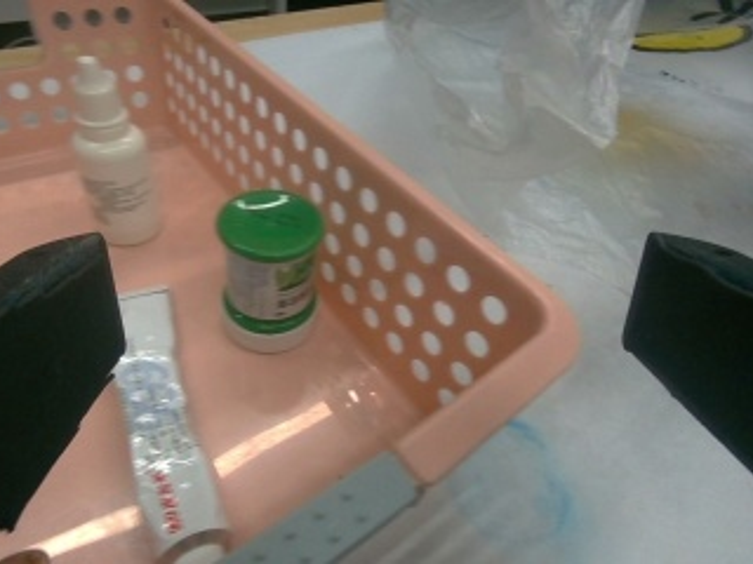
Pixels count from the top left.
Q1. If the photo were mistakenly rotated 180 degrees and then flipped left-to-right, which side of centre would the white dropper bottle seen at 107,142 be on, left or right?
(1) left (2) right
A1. (1) left

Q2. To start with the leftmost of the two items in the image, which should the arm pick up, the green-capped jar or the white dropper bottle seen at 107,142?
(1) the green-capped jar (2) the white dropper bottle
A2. (2) the white dropper bottle

